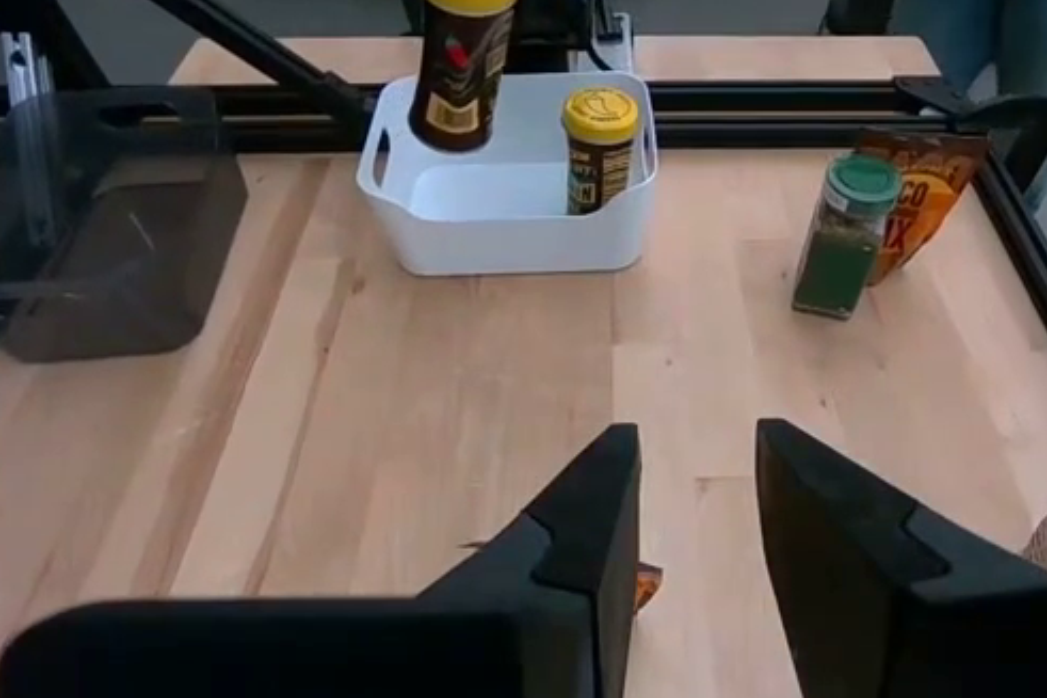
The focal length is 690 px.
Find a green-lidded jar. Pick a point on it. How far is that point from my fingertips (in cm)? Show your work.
Where the fingertips would meet: at (690, 450), depth ≈ 10.9 cm
Green-lidded jar: at (860, 193), depth ≈ 40.3 cm
Ahead = object depth − fingertip depth = 40.3 − 10.9 = 29.4 cm
Right of the fingertips ≈ 12.8 cm
Down from the fingertips ≈ -10.0 cm
Total distance = √(ahead² + right² + down²) = √(29.4² + 12.8² + (-10.0)²) = 33.6 cm
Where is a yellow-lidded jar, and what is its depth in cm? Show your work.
Location: (600, 107)
Edges: (601, 88), (601, 205)
Size in pixels = 205 − 88 = 117 px
Physical size ≈ 7.6 cm
Depth = focal length × physical size / size in pixels = 690 × 7.6 / 117 = 44.8 cm
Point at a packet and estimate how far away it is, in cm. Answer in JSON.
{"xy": [935, 159], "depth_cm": 42.3}
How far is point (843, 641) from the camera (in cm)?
6.9
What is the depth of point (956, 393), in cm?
44.2
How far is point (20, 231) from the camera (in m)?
0.477
